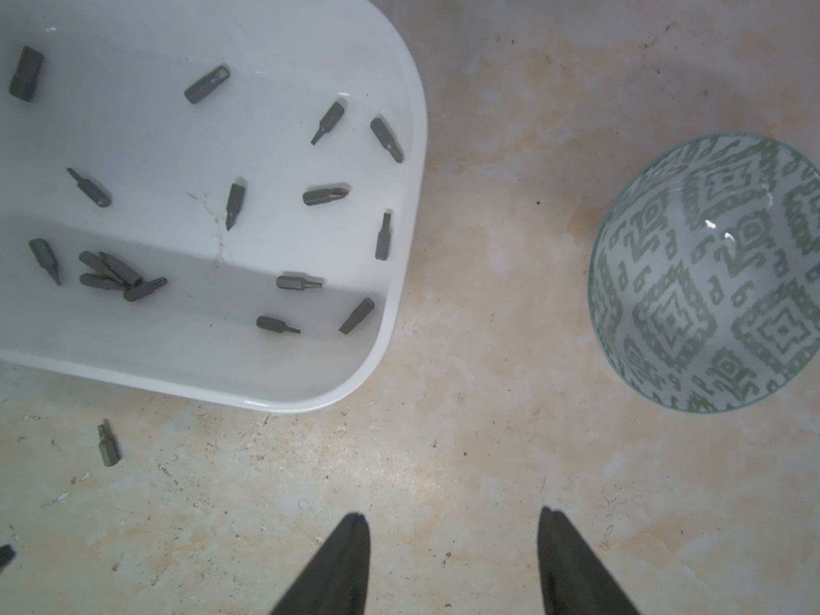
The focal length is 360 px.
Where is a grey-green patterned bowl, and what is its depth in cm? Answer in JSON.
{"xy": [718, 268], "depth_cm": 20.7}
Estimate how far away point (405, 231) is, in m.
0.151
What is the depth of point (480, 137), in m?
0.208
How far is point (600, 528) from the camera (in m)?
0.245
